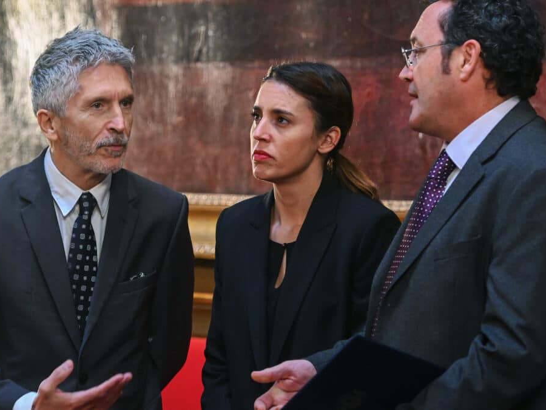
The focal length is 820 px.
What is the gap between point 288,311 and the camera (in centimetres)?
264

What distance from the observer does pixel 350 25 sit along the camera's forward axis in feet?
11.7

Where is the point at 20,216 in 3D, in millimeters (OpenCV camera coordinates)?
(-794, 36, 2566)

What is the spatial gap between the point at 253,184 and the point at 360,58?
29.0 inches

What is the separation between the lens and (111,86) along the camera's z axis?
263 cm

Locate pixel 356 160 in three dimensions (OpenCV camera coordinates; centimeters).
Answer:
(36, -19, 359)

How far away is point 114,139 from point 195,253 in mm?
1233

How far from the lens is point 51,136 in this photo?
2.67 m

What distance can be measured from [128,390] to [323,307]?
2.20 ft

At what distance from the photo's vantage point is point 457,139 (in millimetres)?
2112

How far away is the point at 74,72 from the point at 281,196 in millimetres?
809

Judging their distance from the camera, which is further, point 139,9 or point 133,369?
point 139,9

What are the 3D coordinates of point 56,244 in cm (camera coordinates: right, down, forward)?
(-67, 12, 254)

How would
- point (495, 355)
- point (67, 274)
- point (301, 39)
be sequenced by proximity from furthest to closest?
point (301, 39)
point (67, 274)
point (495, 355)

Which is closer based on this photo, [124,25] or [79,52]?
[79,52]

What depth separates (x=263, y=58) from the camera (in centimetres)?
369

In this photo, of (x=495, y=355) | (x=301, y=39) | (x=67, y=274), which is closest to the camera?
(x=495, y=355)

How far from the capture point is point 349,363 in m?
1.80

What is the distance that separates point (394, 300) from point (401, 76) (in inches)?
24.8

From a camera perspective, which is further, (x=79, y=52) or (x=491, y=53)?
(x=79, y=52)

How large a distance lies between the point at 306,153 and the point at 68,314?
0.96 metres

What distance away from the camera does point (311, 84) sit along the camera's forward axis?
286 centimetres

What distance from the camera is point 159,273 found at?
8.80 ft
